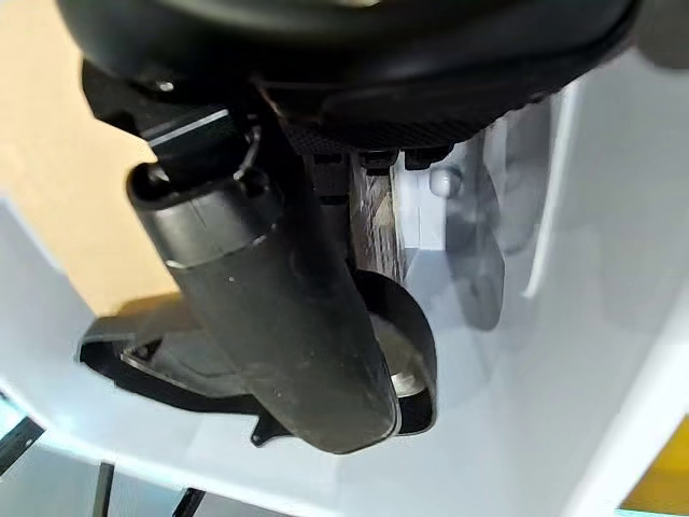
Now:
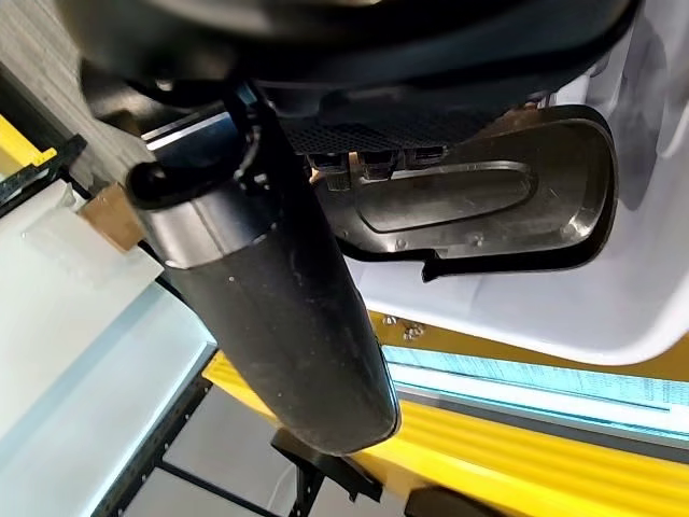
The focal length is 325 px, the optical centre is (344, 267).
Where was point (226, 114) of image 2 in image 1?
on the gripper
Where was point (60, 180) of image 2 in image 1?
out of view
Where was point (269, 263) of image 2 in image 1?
on the gripper
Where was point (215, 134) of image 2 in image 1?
on the gripper
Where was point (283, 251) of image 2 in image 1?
on the gripper
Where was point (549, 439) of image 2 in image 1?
out of view
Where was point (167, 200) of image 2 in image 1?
on the gripper
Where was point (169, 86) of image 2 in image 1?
on the gripper
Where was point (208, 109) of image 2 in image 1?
on the gripper
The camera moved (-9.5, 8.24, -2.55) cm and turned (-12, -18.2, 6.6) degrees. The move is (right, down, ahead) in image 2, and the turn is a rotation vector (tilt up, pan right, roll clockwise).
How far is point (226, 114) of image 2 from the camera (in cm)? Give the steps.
Same point in image 1: it moves with the camera, so can't triangulate
Depth ≈ 5.0 cm
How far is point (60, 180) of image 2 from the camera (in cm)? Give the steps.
Same point in image 1: out of view, so can't triangulate
Depth ≈ 140.1 cm
